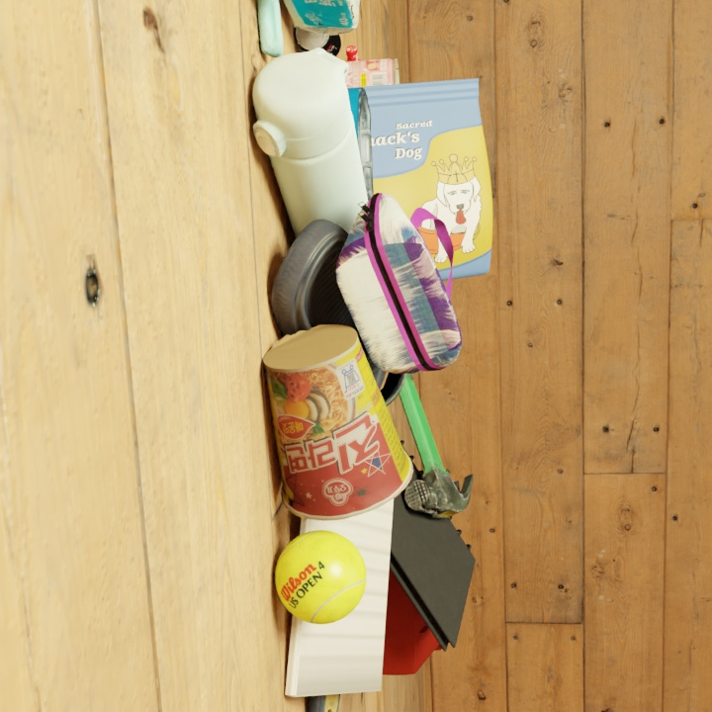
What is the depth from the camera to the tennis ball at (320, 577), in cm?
64.7
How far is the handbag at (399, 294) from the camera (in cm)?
69.2
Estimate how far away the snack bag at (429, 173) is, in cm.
96.9
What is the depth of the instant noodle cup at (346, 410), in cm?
64.3
